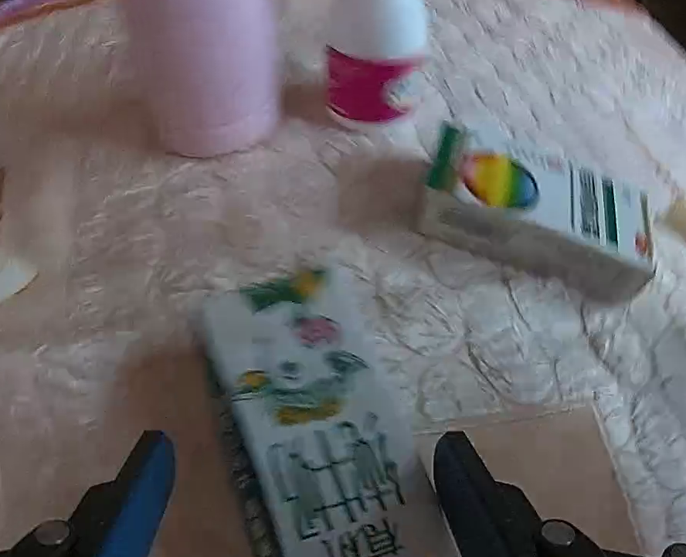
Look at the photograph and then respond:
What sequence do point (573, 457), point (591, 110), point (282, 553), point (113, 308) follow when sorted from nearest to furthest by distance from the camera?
point (282, 553)
point (573, 457)
point (113, 308)
point (591, 110)

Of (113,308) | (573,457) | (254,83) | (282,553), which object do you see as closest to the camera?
(282,553)

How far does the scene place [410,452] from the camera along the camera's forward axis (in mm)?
118

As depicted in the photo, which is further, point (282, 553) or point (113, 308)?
point (113, 308)

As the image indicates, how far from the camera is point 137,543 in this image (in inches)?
3.05

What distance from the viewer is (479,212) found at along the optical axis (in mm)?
179

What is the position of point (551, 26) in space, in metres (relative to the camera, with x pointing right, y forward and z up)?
(0.181, 0.336, 0.217)

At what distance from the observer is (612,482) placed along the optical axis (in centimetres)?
14.4

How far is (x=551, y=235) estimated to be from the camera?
6.85 inches

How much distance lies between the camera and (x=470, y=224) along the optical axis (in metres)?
0.185

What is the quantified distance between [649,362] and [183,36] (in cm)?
23.7

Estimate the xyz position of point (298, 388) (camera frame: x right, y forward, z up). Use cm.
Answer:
(-1.2, 12.4, -2.9)

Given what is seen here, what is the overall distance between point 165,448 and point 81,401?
0.073m

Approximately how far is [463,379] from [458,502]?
0.243 ft

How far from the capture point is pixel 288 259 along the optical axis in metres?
0.190

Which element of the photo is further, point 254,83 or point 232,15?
point 254,83

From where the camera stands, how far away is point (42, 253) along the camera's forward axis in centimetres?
18.8

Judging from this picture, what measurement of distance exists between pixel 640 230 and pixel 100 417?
22.9cm

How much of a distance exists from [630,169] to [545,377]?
157mm

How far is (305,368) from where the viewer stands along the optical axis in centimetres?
12.7

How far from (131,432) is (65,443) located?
0.091 ft

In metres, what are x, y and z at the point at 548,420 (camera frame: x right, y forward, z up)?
(0.077, 0.157, -0.050)

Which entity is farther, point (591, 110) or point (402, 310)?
point (591, 110)
